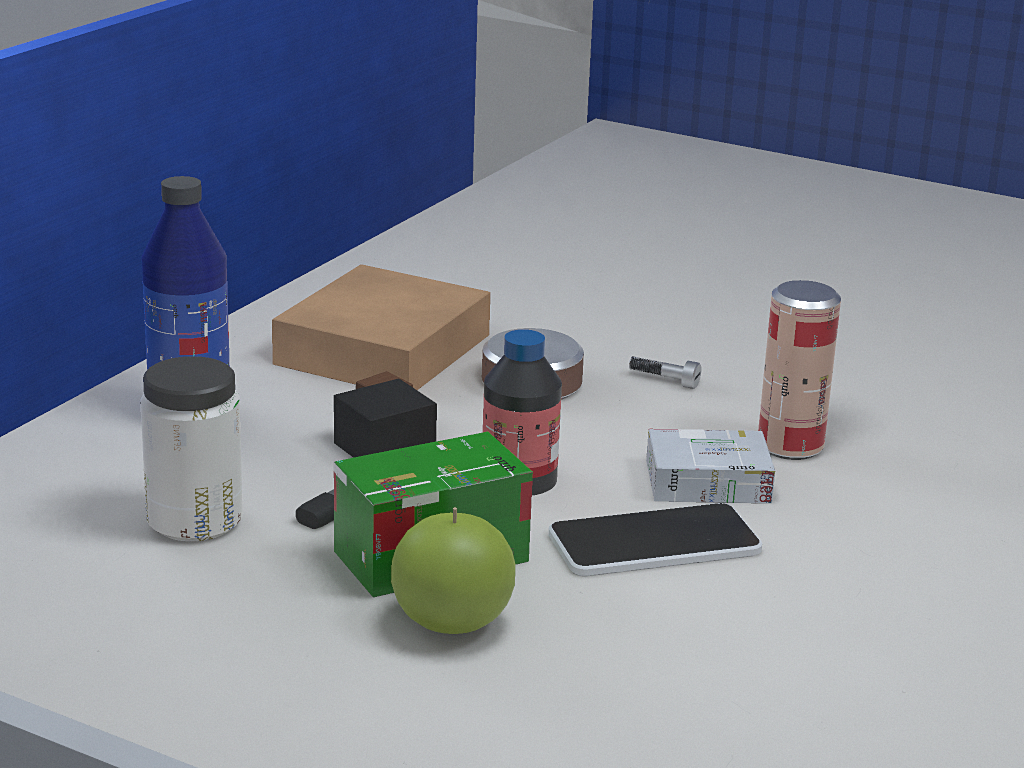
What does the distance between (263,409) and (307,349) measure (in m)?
0.082

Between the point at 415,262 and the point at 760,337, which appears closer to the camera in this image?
the point at 760,337

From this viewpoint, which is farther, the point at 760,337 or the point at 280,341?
the point at 760,337

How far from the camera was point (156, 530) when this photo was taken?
4.437ft

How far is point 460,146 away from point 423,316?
827mm

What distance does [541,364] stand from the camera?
140.7cm

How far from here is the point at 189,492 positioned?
133.0 centimetres

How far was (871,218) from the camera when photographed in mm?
2030

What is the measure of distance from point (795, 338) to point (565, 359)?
0.693 ft

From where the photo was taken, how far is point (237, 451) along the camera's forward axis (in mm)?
1345

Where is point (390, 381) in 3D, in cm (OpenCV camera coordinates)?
(-9.6, -0.2, 150.8)

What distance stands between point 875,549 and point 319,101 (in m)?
0.976

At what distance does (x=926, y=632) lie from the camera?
1276 mm

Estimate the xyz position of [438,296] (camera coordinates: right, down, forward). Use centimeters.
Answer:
(-6.4, -7.7, 167.4)

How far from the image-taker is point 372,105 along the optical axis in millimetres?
2212

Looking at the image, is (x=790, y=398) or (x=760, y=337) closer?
(x=790, y=398)

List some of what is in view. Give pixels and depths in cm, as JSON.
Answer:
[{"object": "box", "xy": [383, 418], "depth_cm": 144.9}, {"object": "bottle", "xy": [525, 406], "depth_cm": 140.1}]

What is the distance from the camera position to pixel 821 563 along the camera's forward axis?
1355 mm
